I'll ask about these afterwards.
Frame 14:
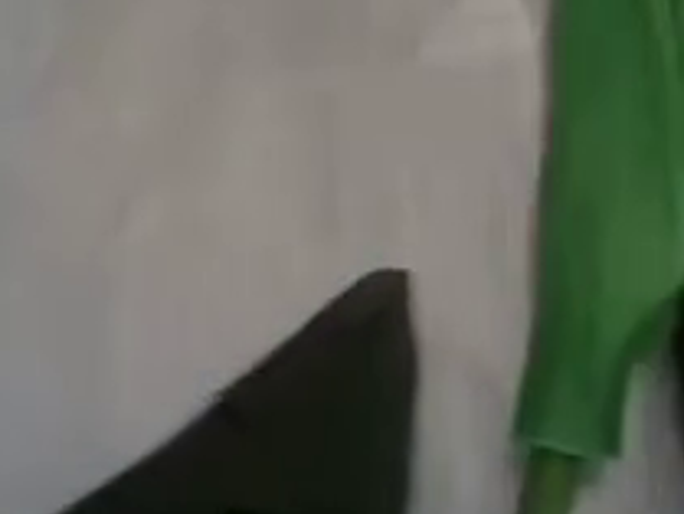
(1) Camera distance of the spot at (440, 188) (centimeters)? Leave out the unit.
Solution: 10.5
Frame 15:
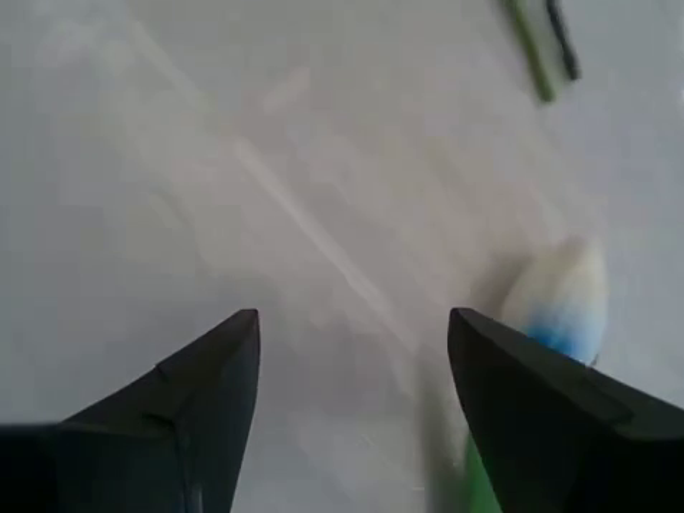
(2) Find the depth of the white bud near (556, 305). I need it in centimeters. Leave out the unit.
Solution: 18.3
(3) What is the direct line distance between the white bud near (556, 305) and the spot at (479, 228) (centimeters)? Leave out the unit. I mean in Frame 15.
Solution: 4.1
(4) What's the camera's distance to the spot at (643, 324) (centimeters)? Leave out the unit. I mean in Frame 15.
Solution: 20.4
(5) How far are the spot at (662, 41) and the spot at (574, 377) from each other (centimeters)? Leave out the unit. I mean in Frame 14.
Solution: 3.8
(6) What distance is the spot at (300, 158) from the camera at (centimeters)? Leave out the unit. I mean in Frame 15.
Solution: 17.9
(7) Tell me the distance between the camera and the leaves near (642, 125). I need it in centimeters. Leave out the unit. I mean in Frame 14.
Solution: 10.7
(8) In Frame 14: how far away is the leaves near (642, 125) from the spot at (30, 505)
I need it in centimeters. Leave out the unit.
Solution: 6.8
